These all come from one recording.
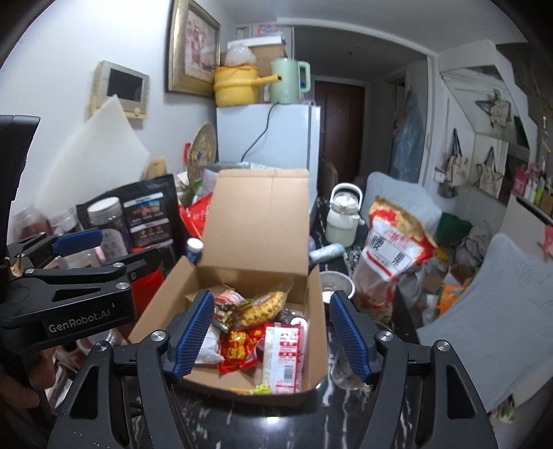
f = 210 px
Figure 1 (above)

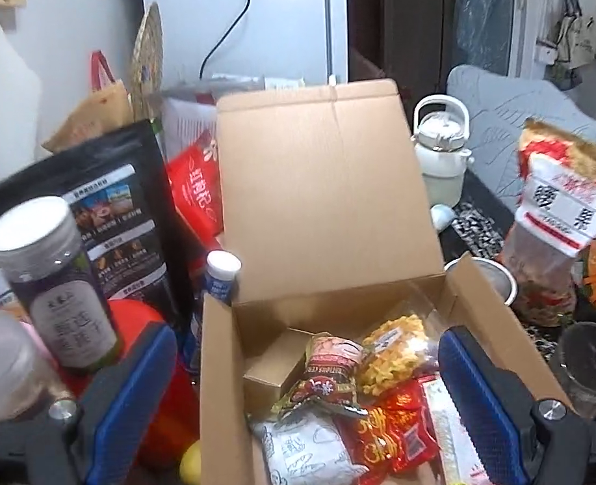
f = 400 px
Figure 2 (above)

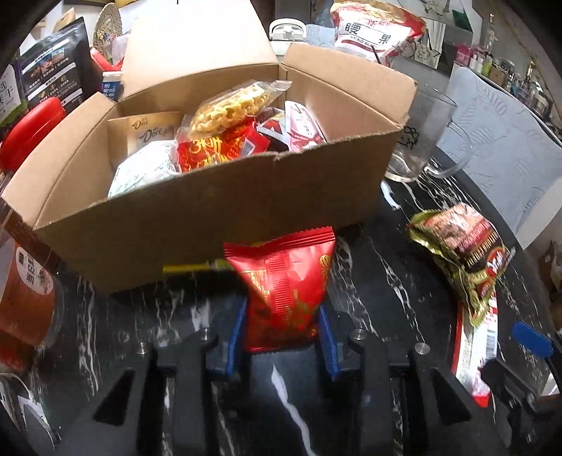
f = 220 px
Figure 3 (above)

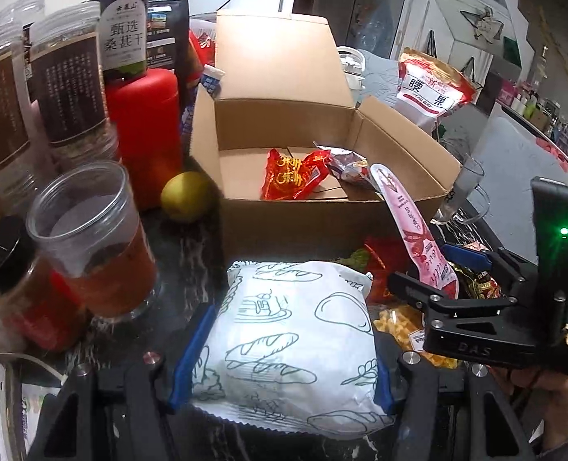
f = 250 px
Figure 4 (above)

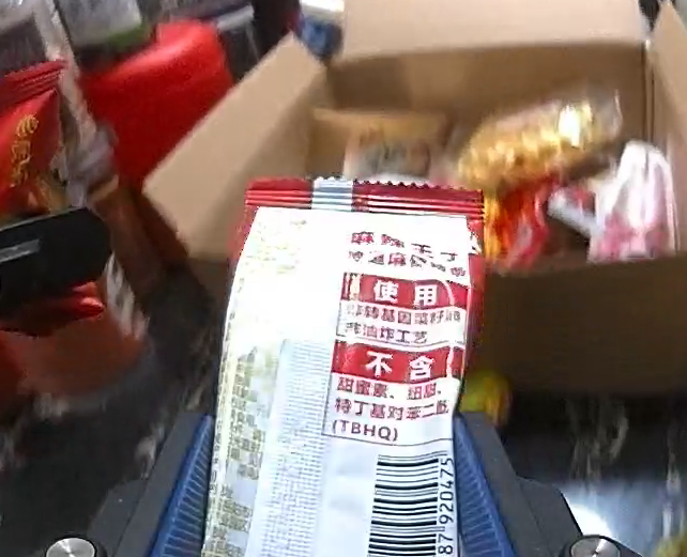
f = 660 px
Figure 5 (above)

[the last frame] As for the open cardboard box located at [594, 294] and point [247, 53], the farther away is point [247, 53].
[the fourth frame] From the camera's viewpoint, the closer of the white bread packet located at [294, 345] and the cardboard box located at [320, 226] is the white bread packet.
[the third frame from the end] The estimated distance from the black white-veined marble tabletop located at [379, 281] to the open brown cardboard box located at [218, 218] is 11.9 centimetres.
